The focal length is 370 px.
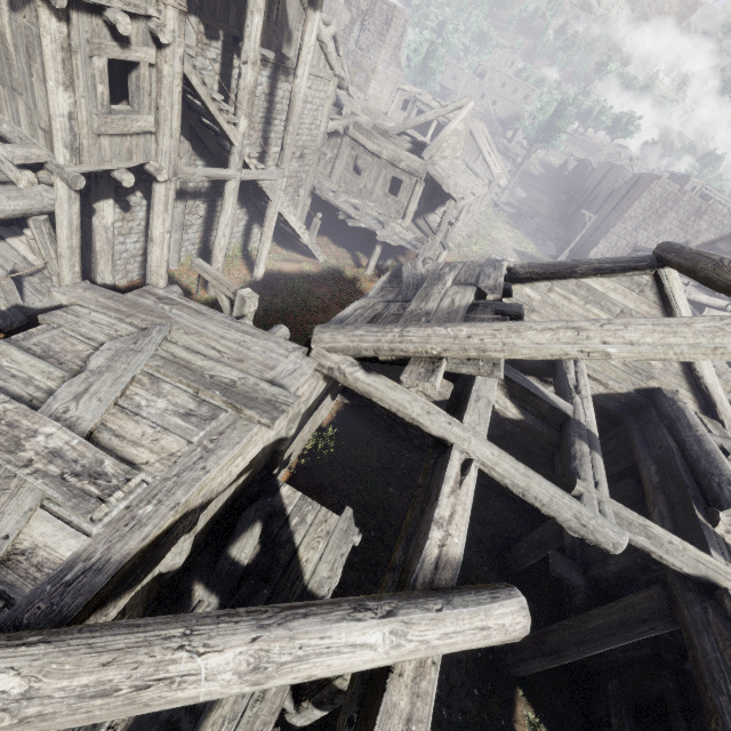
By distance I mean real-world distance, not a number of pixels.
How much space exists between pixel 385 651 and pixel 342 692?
197 centimetres

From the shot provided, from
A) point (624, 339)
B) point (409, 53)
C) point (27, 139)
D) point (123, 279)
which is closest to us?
point (624, 339)

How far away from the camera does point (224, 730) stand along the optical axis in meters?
4.29

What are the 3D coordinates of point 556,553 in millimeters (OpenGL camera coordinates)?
(3846, -3777, -7348)

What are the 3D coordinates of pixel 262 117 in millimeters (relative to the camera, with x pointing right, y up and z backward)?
(-3831, 9208, -13547)

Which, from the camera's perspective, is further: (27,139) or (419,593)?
(27,139)

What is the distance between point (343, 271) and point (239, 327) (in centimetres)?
1427

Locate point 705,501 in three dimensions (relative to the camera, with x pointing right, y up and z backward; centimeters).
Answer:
(563, -226, -605)

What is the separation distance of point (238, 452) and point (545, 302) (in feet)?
24.3

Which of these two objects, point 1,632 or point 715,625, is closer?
point 1,632

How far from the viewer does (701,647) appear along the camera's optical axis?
181 inches

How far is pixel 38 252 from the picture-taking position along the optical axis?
28.1 ft

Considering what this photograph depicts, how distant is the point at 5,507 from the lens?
2.59 meters

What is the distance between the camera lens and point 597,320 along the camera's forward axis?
12.8 feet

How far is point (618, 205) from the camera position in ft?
113

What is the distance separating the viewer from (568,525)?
16.0ft

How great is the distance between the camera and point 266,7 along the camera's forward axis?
1112 cm

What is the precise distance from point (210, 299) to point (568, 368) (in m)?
11.7

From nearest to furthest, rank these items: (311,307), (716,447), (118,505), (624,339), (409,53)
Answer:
(118,505), (624,339), (716,447), (311,307), (409,53)

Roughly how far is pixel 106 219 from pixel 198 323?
8.86 m

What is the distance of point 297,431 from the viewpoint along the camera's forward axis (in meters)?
7.54

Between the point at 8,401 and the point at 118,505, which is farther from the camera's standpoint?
the point at 8,401

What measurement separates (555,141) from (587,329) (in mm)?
69434
